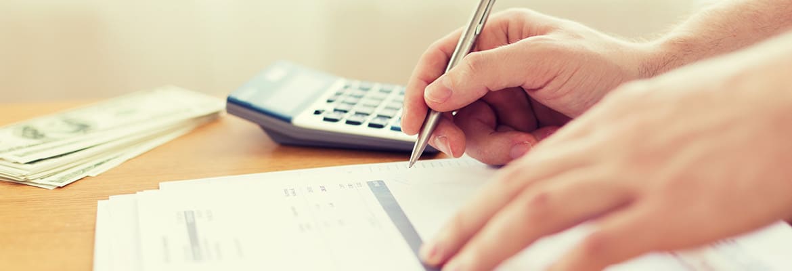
- the dollar bill at (x=110, y=160) range from camera: 65 centimeters
- estimated 3D distance, the calculator at (x=322, y=108) to the dollar bill at (x=110, y=160): 14 centimeters
- the calculator at (x=322, y=108) z-depth: 70 centimeters
- closest between the surface at (x=602, y=175) and the surface at (x=436, y=98): the surface at (x=602, y=175)
- measured distance the surface at (x=612, y=72) to the surface at (x=602, y=175): 22 centimeters
- excess range of the surface at (x=612, y=72) relative to the surface at (x=603, y=139): 20 centimeters
- 3D distance between the surface at (x=436, y=98) and the surface at (x=603, y=139): 19 centimeters
